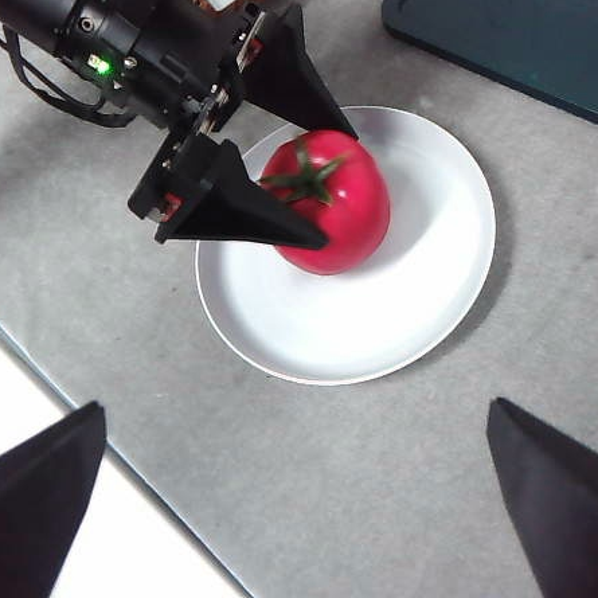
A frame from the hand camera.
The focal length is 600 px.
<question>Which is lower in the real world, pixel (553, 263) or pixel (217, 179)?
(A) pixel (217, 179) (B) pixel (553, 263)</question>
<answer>B</answer>
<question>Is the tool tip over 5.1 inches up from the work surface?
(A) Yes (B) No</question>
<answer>A</answer>
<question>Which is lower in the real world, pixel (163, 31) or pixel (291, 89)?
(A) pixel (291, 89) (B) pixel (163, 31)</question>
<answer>A</answer>
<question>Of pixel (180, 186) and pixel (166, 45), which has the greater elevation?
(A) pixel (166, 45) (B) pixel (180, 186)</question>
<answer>A</answer>
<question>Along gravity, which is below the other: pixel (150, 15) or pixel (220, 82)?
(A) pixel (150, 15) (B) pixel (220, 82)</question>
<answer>B</answer>
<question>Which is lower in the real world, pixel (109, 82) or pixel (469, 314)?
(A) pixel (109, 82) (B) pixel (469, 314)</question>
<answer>B</answer>
